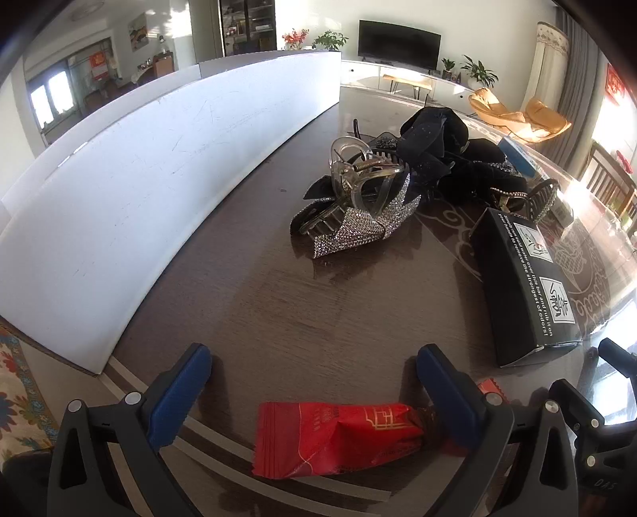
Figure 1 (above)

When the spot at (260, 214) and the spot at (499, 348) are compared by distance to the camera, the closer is the spot at (499, 348).
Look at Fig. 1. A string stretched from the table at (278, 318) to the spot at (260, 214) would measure 81 millimetres.
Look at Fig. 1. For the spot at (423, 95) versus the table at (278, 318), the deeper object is the spot at (423, 95).
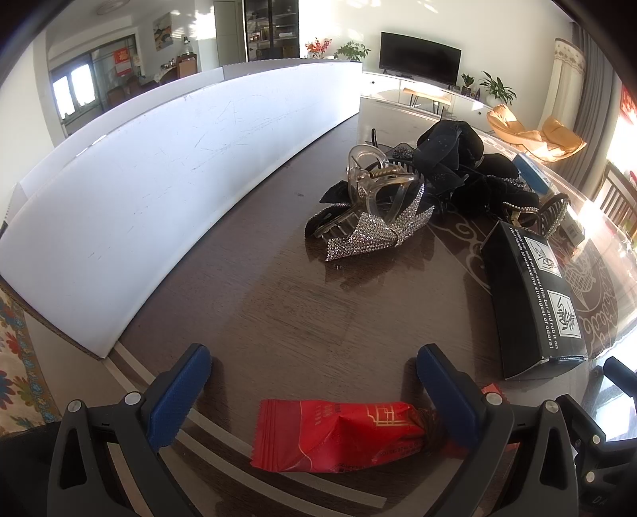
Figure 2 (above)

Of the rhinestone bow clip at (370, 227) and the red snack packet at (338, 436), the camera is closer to the red snack packet.
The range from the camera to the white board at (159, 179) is 107 millimetres.
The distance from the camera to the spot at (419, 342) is 115 millimetres.
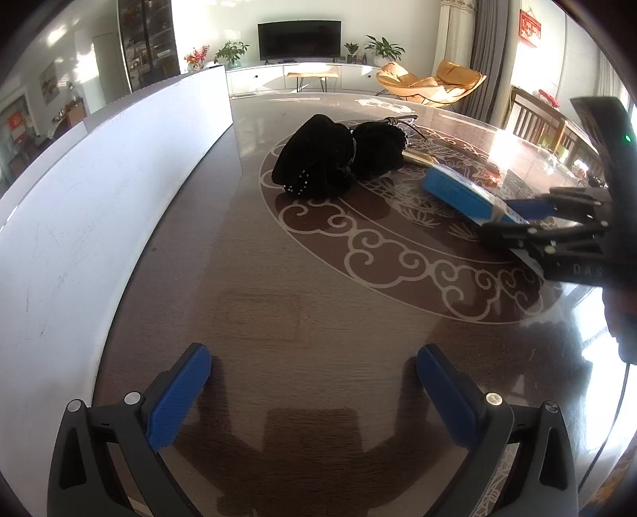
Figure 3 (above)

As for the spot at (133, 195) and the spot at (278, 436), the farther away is the spot at (133, 195).
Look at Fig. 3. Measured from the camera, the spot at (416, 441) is 87 millimetres away.
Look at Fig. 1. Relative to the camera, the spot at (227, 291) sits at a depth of 132 millimetres.
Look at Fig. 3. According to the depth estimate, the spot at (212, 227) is 167 millimetres from the camera.
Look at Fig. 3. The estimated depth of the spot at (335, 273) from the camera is 143 millimetres.
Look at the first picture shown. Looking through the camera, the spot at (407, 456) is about 82 millimetres away.
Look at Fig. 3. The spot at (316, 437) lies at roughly 92 millimetres from the camera.
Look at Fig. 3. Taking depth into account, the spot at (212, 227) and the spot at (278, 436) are 143 millimetres apart.
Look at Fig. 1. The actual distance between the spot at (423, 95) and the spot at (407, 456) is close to 2853 millimetres.
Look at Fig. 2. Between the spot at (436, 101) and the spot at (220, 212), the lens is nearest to the spot at (220, 212).
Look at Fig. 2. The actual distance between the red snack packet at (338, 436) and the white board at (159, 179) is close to 146 millimetres.
